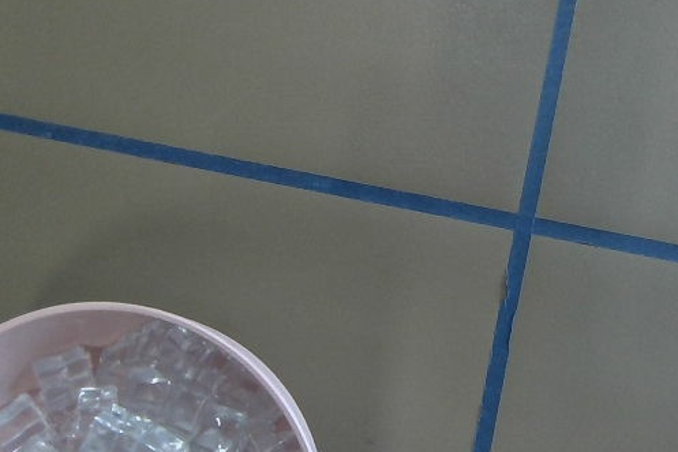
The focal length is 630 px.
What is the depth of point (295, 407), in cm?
29.2
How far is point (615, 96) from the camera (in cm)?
37.2
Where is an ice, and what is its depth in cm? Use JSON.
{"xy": [19, 422], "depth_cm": 31.8}
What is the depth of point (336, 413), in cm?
36.3
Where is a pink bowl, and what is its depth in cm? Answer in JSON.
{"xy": [49, 331], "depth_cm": 29.5}
